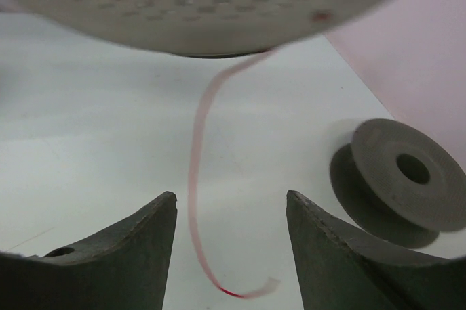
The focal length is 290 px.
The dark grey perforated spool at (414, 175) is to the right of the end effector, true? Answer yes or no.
Yes
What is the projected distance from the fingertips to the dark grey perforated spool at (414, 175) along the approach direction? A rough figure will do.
Looks like 18 centimeters.
